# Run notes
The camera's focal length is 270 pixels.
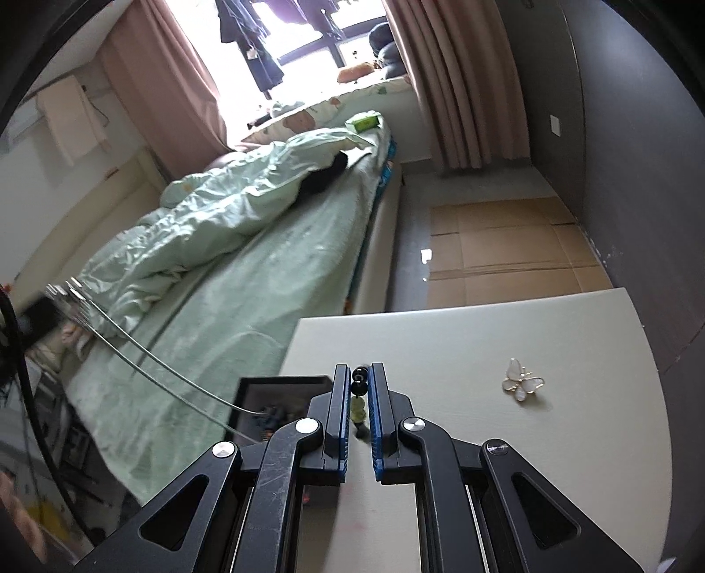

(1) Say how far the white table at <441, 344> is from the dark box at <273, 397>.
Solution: About 18.1 cm.
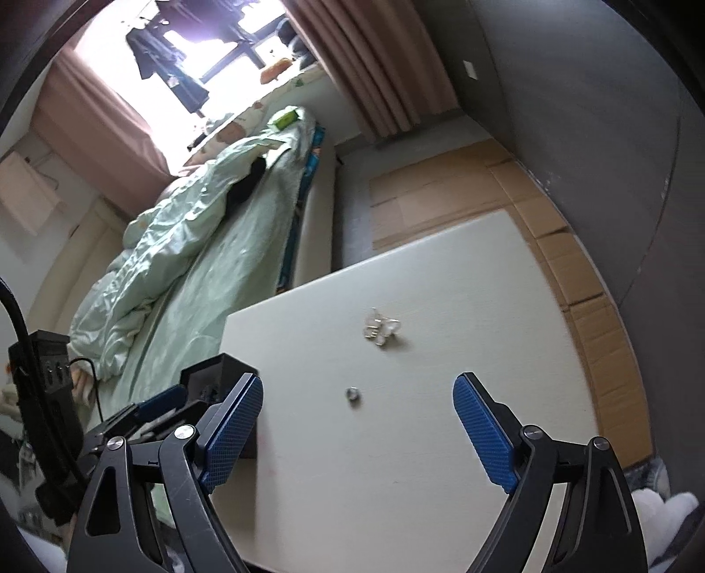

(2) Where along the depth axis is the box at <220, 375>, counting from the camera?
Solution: Depth: 25.8 cm.
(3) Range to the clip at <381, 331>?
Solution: Roughly 25.9 cm from the viewpoint.
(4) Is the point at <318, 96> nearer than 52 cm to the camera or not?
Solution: no
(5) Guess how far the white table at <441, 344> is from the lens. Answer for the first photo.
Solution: Roughly 26.8 cm from the viewpoint.
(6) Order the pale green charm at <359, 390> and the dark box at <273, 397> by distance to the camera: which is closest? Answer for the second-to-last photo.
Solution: The pale green charm, by the look of it.
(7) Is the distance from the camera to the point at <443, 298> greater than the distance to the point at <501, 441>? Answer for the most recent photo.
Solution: yes
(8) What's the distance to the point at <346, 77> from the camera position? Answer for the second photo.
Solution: Somewhere near 103.9 cm.
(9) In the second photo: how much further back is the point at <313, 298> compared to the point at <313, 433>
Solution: It's 9.8 cm deeper.
